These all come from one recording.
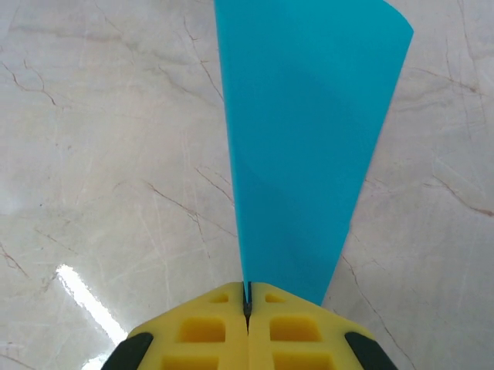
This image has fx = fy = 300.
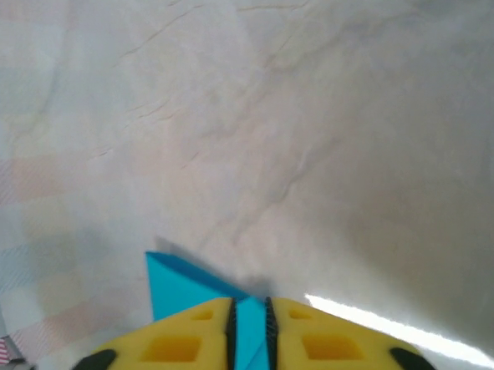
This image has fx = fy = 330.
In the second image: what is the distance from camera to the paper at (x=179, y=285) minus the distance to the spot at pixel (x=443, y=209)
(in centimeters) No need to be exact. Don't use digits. Eight centimetres.
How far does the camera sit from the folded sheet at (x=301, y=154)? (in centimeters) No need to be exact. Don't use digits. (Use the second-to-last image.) Thirteen centimetres.
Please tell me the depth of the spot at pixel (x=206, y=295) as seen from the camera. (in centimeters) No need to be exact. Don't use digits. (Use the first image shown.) Eight centimetres.
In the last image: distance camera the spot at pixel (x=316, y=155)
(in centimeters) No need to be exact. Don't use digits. Ten centimetres.
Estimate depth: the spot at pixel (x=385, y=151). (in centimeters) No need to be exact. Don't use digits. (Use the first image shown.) Thirteen centimetres.
